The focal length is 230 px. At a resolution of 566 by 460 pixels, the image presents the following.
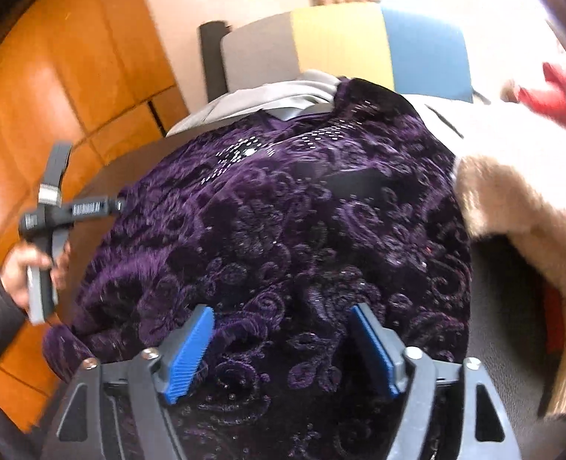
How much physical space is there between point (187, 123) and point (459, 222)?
90.2cm

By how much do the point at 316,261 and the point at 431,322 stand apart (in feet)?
0.240

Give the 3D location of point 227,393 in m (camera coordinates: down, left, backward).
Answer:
(0.078, 0.027, -0.088)

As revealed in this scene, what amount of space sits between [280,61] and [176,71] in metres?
0.822

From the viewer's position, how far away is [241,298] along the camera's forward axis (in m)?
0.126

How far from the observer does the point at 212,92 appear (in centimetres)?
105.4

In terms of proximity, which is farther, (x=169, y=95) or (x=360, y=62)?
(x=169, y=95)

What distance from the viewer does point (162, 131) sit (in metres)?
1.174

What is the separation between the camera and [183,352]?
67 millimetres

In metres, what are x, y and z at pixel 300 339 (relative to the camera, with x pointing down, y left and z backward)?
(0.052, -0.009, -0.103)

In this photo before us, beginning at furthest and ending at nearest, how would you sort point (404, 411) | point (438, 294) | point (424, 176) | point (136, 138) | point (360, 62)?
1. point (136, 138)
2. point (360, 62)
3. point (424, 176)
4. point (438, 294)
5. point (404, 411)

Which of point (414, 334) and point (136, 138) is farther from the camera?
point (136, 138)

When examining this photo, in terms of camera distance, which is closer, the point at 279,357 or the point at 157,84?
the point at 279,357

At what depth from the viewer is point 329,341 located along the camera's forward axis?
0.098 metres

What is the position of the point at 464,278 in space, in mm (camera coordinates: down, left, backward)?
(26, -105, -101)

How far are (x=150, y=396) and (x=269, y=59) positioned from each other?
113.7 cm

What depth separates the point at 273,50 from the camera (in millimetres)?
801

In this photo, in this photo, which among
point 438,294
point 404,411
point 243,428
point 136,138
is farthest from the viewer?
point 136,138

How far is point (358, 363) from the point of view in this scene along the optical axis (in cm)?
8.7

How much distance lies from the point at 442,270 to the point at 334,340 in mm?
75

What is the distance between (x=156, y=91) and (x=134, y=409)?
1.558 m

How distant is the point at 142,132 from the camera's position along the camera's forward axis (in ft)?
3.397

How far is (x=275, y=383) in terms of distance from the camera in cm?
8.9
